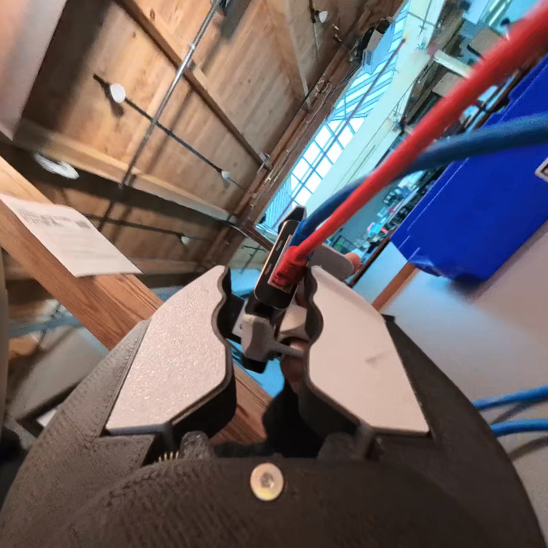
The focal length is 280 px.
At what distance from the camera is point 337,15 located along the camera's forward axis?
4709 mm

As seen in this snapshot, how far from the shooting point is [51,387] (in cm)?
313.4

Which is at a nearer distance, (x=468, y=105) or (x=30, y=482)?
(x=30, y=482)

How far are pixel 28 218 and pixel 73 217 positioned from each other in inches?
8.15

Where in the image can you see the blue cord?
[474,141]

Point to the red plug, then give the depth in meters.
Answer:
(285, 271), 0.152 meters

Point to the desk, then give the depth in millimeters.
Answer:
(511,314), 240 millimeters

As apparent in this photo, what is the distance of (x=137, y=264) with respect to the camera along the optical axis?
4.16m

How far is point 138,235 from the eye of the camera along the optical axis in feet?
13.07

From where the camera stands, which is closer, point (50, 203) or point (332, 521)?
point (332, 521)

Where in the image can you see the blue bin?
(497, 213)

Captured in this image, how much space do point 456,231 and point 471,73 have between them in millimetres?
297

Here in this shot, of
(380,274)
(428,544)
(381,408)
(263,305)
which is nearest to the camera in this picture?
(428,544)

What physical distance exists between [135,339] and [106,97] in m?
3.29

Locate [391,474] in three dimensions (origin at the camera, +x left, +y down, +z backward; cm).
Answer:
(-2.1, 3.7, -5.0)

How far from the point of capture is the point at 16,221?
95.6 cm

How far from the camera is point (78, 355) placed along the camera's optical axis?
10.595ft

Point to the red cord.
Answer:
(439, 109)

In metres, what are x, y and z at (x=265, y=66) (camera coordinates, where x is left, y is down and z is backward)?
(0.131, -2.859, -4.038)

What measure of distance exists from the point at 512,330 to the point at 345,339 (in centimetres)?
21.5

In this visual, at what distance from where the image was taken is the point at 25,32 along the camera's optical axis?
120.4 cm

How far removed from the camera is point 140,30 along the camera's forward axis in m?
2.47
